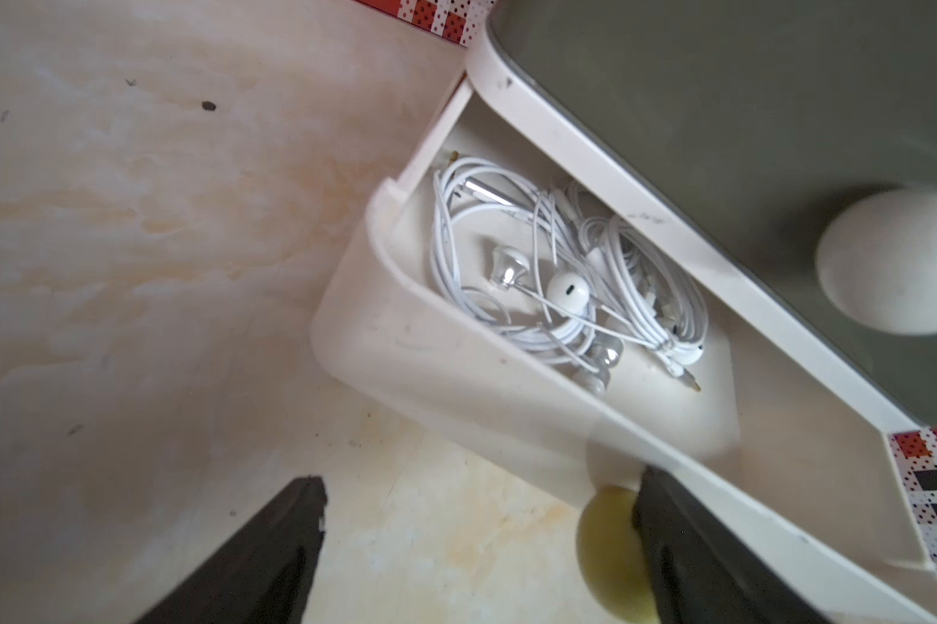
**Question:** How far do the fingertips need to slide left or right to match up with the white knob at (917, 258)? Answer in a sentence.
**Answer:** I need to move sideways to line up with the white knob at (917, 258), and the move is 85 millimetres to the right.

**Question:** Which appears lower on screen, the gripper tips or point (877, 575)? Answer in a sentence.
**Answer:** In the photo, point (877, 575) appears lower than the gripper tips.

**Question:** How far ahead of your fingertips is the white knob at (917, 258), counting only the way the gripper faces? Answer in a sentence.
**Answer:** The forward distance from the fingertips along the tool axis to the white knob at (917, 258) is 8 millimetres.

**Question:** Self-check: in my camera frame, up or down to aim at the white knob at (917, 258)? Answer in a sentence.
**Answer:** Per the wrist feed, pointing the jaws at the white knob at (917, 258) needs a move up.

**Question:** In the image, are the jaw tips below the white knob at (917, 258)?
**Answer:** Yes.

